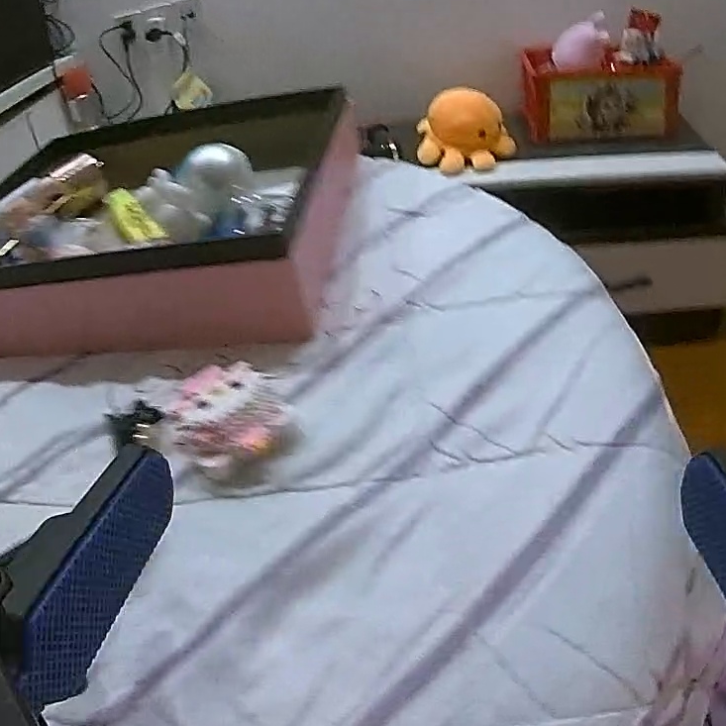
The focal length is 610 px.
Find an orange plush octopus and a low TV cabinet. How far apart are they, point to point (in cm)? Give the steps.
Orange plush octopus: pixel (466, 127), depth ≈ 113.3 cm
Low TV cabinet: pixel (624, 196), depth ≈ 113.5 cm
Offset in the image plane ≈ 33.5 cm
Depth offset = 113.5 - 113.3 = 0.2 cm
Total distance = √(offset in the image plane² + depth offset²) = √(33.5² + 0.2²) = 33.5 cm
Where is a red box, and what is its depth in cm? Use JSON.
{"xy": [599, 92], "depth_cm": 116.9}
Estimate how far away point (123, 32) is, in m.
1.293
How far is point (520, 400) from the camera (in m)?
0.236
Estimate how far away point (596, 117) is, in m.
1.198
